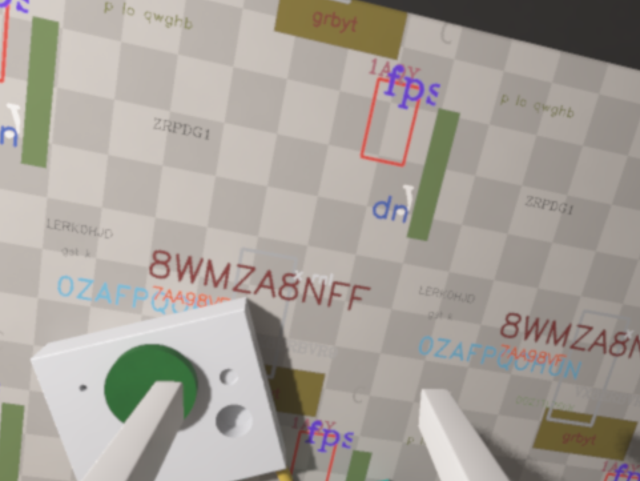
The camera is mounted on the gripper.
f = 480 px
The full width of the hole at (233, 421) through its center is 21 millimeters.
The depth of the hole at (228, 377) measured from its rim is 4 millimeters.
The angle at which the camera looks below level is 77°.
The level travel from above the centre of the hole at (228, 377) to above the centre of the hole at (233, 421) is 27 millimeters.
